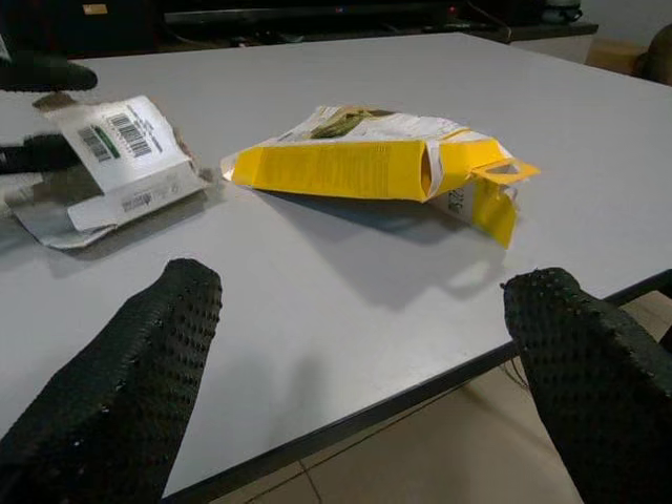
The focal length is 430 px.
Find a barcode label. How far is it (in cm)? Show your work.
Location: (129, 131)
Endpoints: (116, 114), (144, 155)
Span in the image = sqrt((144 - 116)**2 + (155 - 114)**2) = 50 px
Real span ~ 3.1 cm
Depth = focal length * real span / span in the image = 430 * 3.1 / 50 = 26.7 cm
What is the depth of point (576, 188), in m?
0.334
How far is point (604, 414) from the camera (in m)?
0.068
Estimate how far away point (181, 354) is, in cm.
7.7
